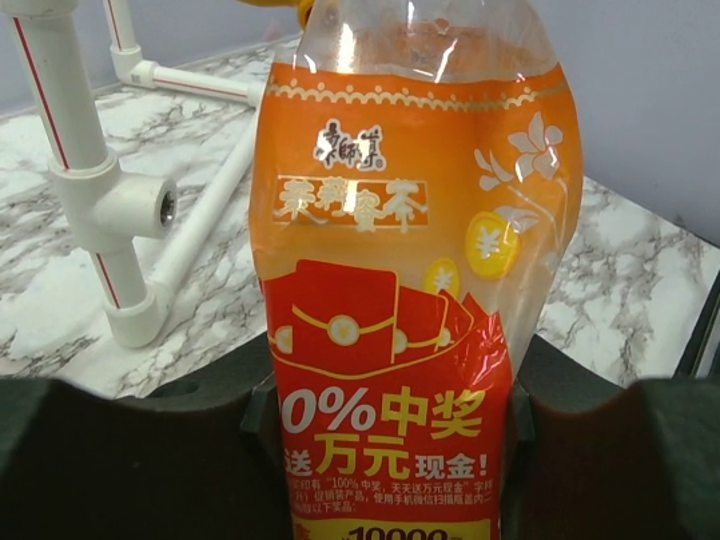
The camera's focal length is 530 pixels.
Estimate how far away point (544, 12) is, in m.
0.694
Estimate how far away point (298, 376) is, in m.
0.075
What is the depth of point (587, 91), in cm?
70.9
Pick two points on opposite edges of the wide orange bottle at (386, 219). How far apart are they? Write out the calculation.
Actual size ≈ 5.3 cm
Opposite edges: (251, 219), (576, 219)
Size in pixels = 576 - 251 = 325 px
